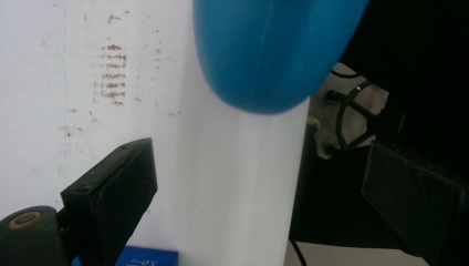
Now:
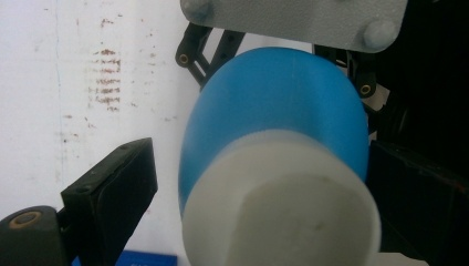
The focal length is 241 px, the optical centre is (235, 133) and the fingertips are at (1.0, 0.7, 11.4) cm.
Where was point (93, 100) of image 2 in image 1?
[98, 94]
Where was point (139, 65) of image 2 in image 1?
[145, 61]
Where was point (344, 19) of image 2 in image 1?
out of view
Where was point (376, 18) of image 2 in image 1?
out of view
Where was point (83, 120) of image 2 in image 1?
[88, 114]
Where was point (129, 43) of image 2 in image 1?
[136, 39]
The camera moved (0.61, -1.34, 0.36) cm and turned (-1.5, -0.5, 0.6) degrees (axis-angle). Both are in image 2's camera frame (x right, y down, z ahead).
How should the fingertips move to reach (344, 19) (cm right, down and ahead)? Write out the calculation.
Same point in image 1: out of view, so can't triangulate
Depth ~ 10.1 cm
Right of the camera = (x - centre x) * depth / focal length = (344 - 235) * 10.1 / 241 = 4.6 cm
Down from the camera = (y - centre y) * depth / focal length = (19 - 133) * 10.1 / 241 = -4.8 cm
Offset = (right, down, depth) - fingertips = (4.6, -4.8, 10.1) - (1.0, 0.7, 11.4) = (3.6, -5.5, -1.3) cm
If I closed now, would that point be between the fingertips? no
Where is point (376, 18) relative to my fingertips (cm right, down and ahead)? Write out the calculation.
Same point in image 1: out of view, so can't triangulate
Depth ~ 10.0 cm
Right of the camera = (x - centre x) * depth / focal length = (376 - 235) * 10.0 / 241 = 5.9 cm
Down from the camera = (y - centre y) * depth / focal length = (18 - 133) * 10.0 / 241 = -4.8 cm
Offset = (right, down, depth) - fingertips = (5.9, -4.8, 10.0) - (1.0, 0.7, 11.4) = (4.9, -5.5, -1.4) cm
If I closed now, would that point be between the fingertips? no
